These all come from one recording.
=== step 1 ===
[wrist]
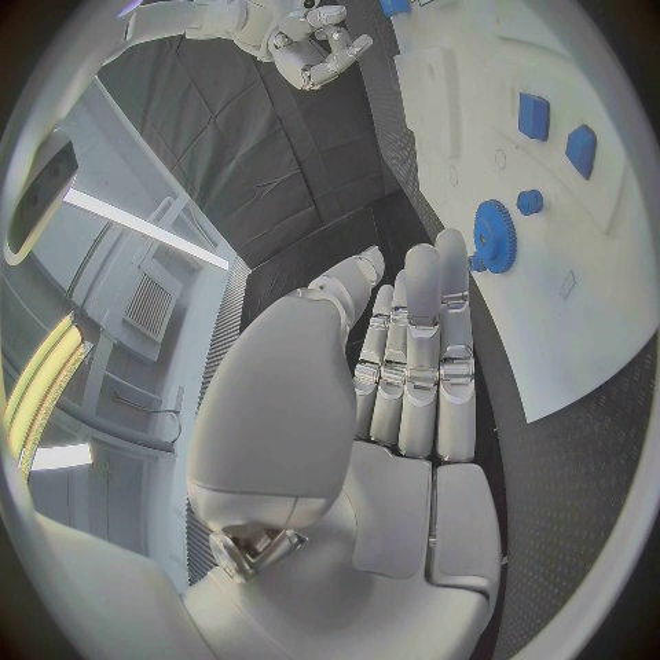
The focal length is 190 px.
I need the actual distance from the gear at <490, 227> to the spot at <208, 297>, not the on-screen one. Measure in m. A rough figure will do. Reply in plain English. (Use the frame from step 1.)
Straight line: 2.06 meters.
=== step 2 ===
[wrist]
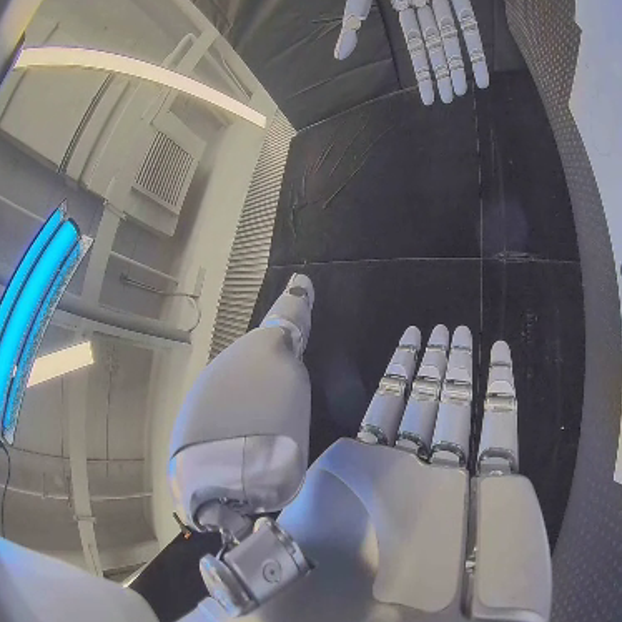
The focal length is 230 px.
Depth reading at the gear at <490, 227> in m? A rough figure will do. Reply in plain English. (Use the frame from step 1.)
About 0.13 meters from the camera.
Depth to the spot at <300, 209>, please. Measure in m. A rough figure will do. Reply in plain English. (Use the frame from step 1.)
1.15 meters.
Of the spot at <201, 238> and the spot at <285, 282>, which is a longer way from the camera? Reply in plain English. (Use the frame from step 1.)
I'd go with the spot at <201, 238>.
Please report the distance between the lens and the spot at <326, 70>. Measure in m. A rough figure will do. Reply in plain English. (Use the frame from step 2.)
I'd estimate 0.93 meters.
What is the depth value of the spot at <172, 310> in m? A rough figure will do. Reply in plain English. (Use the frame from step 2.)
I'd estimate 1.72 meters.
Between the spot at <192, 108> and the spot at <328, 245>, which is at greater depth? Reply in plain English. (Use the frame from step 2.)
The spot at <192, 108> sits farther back.
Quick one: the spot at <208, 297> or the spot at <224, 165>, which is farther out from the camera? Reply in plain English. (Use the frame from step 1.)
Probably the spot at <208, 297>.
